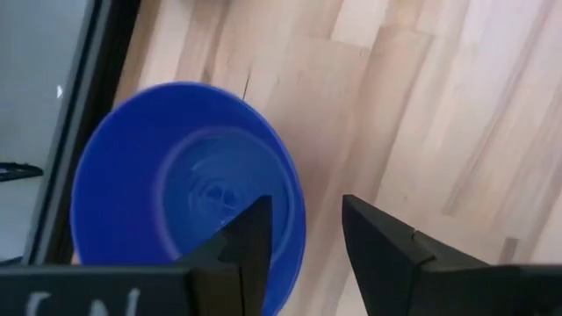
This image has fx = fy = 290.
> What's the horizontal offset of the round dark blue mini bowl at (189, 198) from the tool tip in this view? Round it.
6 centimeters left
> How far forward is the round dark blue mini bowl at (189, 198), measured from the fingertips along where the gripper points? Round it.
About 5 centimeters
